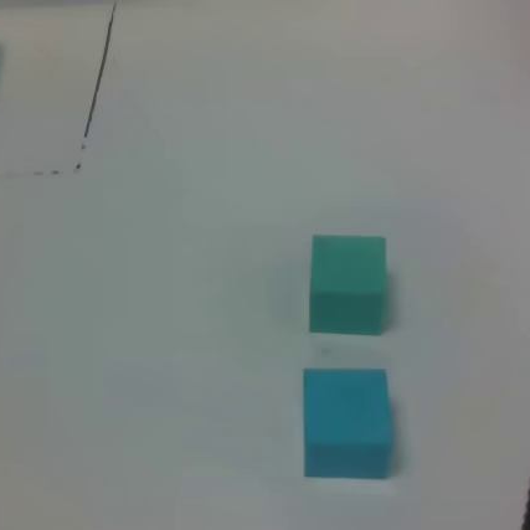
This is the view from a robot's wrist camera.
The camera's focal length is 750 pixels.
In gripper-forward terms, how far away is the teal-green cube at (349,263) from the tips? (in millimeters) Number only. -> 285
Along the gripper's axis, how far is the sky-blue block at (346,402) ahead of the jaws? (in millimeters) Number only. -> 209
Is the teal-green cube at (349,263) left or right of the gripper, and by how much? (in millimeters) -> right 95
